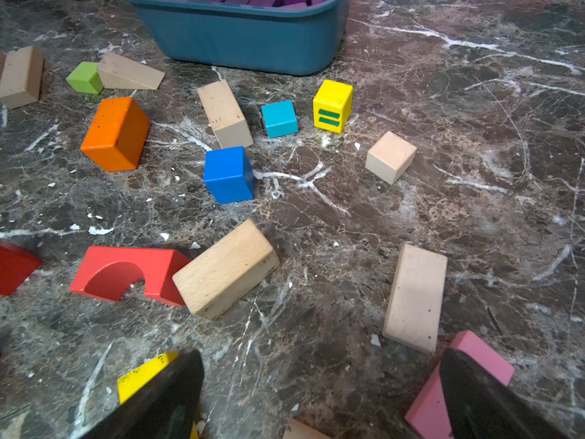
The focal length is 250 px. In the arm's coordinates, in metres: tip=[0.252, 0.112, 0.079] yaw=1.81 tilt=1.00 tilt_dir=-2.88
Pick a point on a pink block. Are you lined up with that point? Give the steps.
Pink block: pixel (486, 356)
Where the gripper would land if it went straight down: (321, 372)
Error right in the image ≈ 0.096 m
Error up in the image ≈ 0.008 m
Image right, in the arm's axes = (cos(yaw), sin(yaw)) = (cos(1.81), sin(1.81)) = (-0.237, 0.972)
Image up, in the arm's axes = (-sin(yaw), cos(yaw)) = (-0.972, -0.237)
Move = error right × image right + error up × image up = 0.096 × (-0.237, 0.972) + 0.008 × (-0.972, -0.237) = (-0.031, 0.091) m
New position = tip + move = (0.252, 0.112) + (-0.031, 0.091) = (0.221, 0.203) m
Length of the move = √((-0.031)² + 0.091²) = 0.096 m
Lined up (within 0.02 m)? 0.096 ≥ 0.02, so no
